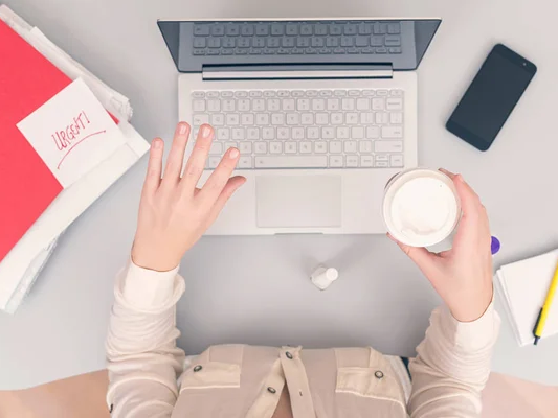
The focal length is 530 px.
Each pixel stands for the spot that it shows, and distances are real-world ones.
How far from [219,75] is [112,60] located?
0.65ft

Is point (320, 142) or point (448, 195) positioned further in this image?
point (320, 142)

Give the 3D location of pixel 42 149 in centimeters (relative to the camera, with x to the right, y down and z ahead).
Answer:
(-37, -9, 85)

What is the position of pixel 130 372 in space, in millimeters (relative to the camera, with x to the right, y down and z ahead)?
(-229, 252, 822)

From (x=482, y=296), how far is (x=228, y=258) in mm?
412

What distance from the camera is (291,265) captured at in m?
0.91

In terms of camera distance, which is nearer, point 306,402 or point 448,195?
point 448,195

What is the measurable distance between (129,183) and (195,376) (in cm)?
34

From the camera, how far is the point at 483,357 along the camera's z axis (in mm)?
793

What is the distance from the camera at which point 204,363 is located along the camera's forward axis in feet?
2.77

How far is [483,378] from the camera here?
82 centimetres

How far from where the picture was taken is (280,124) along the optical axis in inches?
34.8

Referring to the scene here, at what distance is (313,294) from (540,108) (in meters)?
0.51

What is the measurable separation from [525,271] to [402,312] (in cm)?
22

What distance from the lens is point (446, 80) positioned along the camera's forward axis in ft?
3.00

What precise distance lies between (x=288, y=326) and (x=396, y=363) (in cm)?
19

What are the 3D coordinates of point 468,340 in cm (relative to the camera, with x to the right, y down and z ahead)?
(28, 19, 77)

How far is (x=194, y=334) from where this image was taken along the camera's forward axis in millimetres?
914

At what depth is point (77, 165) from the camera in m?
0.86

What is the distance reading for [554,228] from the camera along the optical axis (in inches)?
35.5
